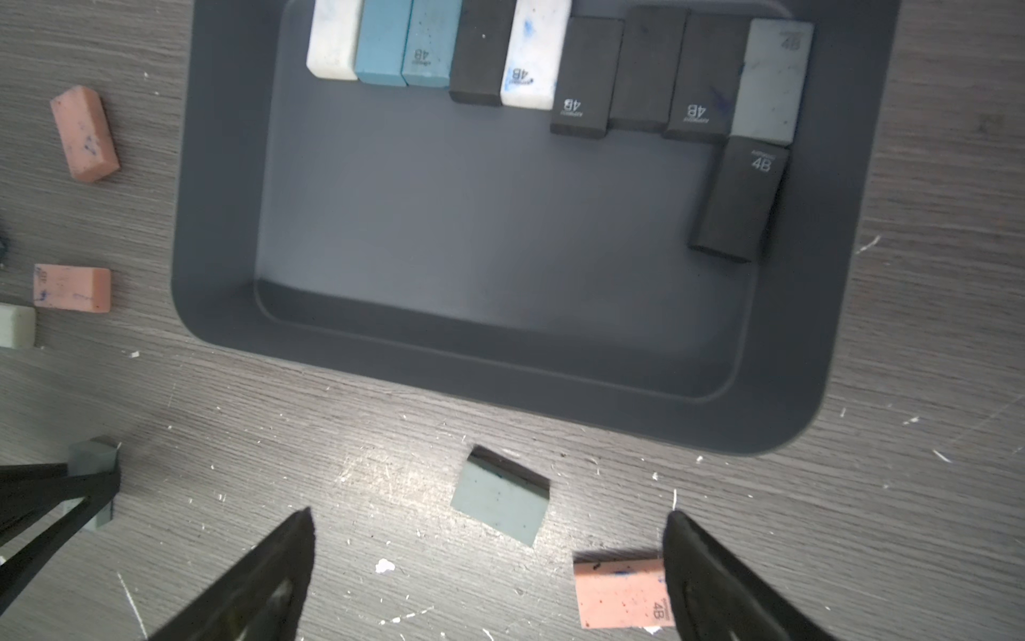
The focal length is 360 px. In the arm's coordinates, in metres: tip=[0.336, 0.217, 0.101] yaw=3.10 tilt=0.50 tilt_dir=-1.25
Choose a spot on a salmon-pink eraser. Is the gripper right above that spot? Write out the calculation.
Salmon-pink eraser: at (621, 588)
Spot straight below the gripper: (532, 430)
Gap right in the image ~ 0.044 m
Gap up in the image ~ -0.064 m
Image right, in the arm's axes = (cos(yaw), sin(yaw)) = (cos(3.10), sin(3.10)) = (-0.999, 0.042)
Image up, in the arm's axes = (-sin(yaw), cos(yaw)) = (-0.042, -0.999)
Move = gap right * image right + gap up * image up = 0.044 * (-0.999, 0.042) + (-0.064) * (-0.042, -0.999) = (-0.041, 0.066) m
Goal = tip + move = (0.336, 0.217) + (-0.041, 0.066) = (0.295, 0.283) m
Distance to move = sqrt((-0.041)**2 + 0.066**2) = 0.078 m
Lined up (within 0.02 m)? 0.078 >= 0.02, so no
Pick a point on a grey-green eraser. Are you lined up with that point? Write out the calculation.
Grey-green eraser: at (496, 497)
Spot straight below the gripper: (532, 430)
Gap right in the image ~ -0.016 m
Gap up in the image ~ -0.030 m
Image right, in the arm's axes = (cos(yaw), sin(yaw)) = (cos(3.10), sin(3.10)) = (-0.999, 0.042)
Image up, in the arm's axes = (-sin(yaw), cos(yaw)) = (-0.042, -0.999)
Move = gap right * image right + gap up * image up = -0.016 * (-0.999, 0.042) + (-0.030) * (-0.042, -0.999) = (0.017, 0.029) m
Goal = tip + move = (0.336, 0.217) + (0.017, 0.029) = (0.353, 0.246) m
Distance to move = sqrt(0.017**2 + 0.029**2) = 0.034 m
Lined up (within 0.02 m)? 0.034 >= 0.02, so no
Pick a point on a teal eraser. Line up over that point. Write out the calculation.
Teal eraser: at (382, 23)
Spot straight below the gripper: (532, 430)
Gap right in the image ~ -0.071 m
Gap up in the image ~ 0.183 m
Image right, in the arm's axes = (cos(yaw), sin(yaw)) = (cos(3.10), sin(3.10)) = (-0.999, 0.042)
Image up, in the arm's axes = (-sin(yaw), cos(yaw)) = (-0.042, -0.999)
Move = gap right * image right + gap up * image up = -0.071 * (-0.999, 0.042) + 0.183 * (-0.042, -0.999) = (0.063, -0.186) m
Goal = tip + move = (0.336, 0.217) + (0.063, -0.186) = (0.399, 0.031) m
Distance to move = sqrt(0.063**2 + (-0.186)**2) = 0.196 m
Already lined up (within 0.02 m)? 0.196 >= 0.02, so no
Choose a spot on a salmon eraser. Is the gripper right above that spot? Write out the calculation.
Salmon eraser: at (80, 116)
Spot straight below the gripper: (532, 430)
Gap right in the image ~ -0.262 m
Gap up in the image ~ 0.160 m
Image right, in the arm's axes = (cos(yaw), sin(yaw)) = (cos(3.10), sin(3.10)) = (-0.999, 0.042)
Image up, in the arm's axes = (-sin(yaw), cos(yaw)) = (-0.042, -0.999)
Move = gap right * image right + gap up * image up = -0.262 * (-0.999, 0.042) + 0.160 * (-0.042, -0.999) = (0.255, -0.171) m
Goal = tip + move = (0.336, 0.217) + (0.255, -0.171) = (0.591, 0.046) m
Distance to move = sqrt(0.255**2 + (-0.171)**2) = 0.307 m
Lined up (within 0.02 m)? 0.307 >= 0.02, so no
